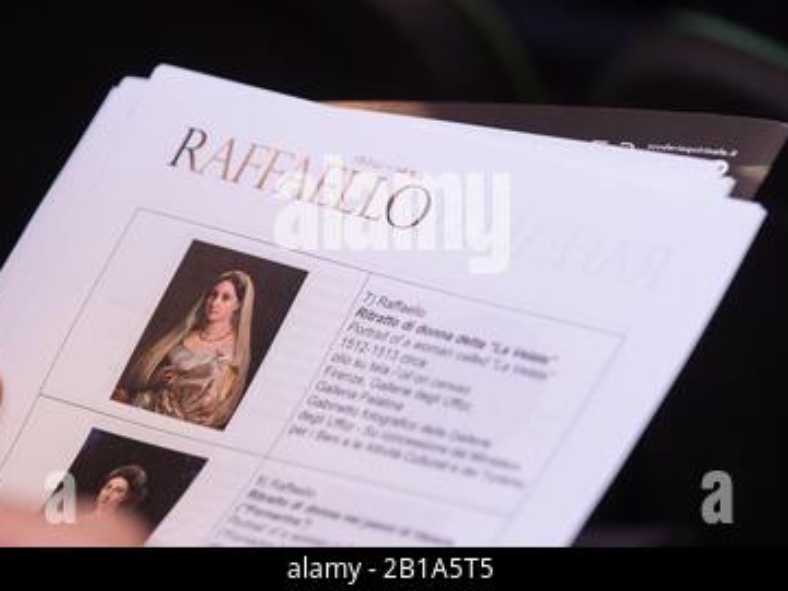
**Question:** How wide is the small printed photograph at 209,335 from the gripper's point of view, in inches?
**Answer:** 1.6in wide.

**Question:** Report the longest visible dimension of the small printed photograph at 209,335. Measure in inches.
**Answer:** Roughly 2.5in at its longest.

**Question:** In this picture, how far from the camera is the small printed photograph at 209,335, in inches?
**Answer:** Depth: 33.6in.

